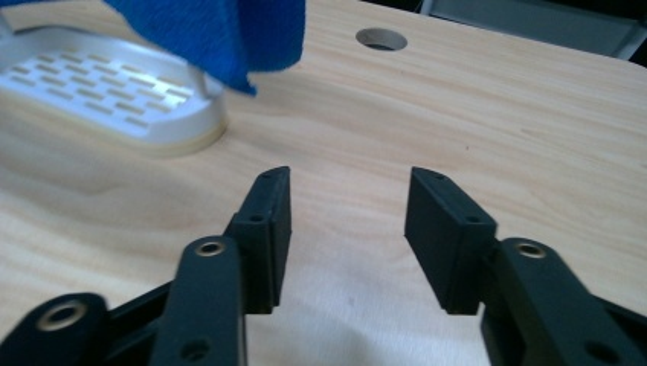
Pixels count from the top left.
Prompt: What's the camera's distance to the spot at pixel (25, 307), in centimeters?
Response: 13.2cm

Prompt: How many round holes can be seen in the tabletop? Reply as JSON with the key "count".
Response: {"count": 1}

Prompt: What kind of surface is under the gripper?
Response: A light wooden tabletop

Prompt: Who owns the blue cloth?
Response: The photo doesn't show who owns the blue cloth, so I can't tell.

